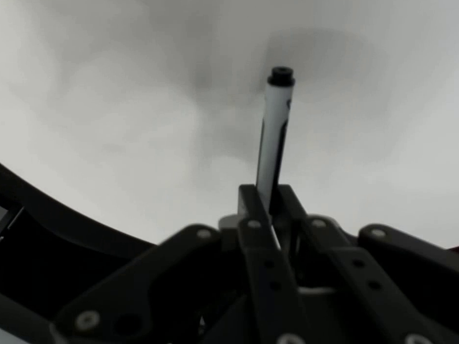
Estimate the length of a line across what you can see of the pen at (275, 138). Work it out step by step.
Actual size: about 1.0 cm
Edges: (260, 136), (284, 140)
Size in the image = sqrt((284 - 260)^2 + (140 - 136)^2) = 24 px
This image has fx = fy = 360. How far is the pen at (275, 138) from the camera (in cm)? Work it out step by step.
Distance from the camera = focal length * actual size / size in the image = 360 * 1.0 / 24 = 15.0 cm
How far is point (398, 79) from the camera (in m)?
0.226
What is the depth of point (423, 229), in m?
0.309
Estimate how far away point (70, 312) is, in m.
0.087
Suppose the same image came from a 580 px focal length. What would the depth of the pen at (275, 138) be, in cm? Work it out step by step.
Distance from the camera = focal length * actual size / size in the image = 580 * 1.0 / 24 = 24.2 cm
